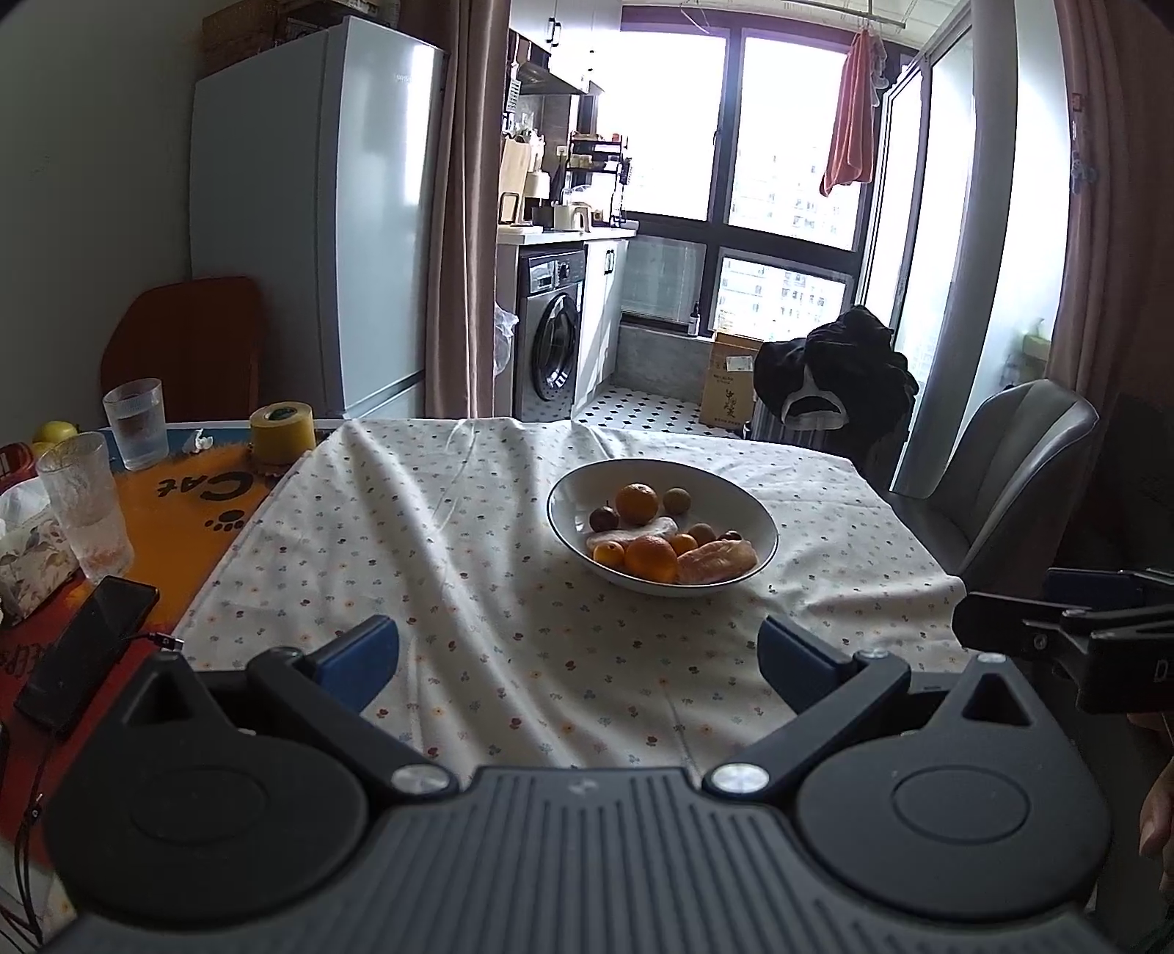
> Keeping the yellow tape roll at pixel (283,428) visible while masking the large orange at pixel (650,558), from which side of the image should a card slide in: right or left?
right
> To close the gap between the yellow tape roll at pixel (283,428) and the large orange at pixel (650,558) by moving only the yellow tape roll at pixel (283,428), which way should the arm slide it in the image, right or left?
right
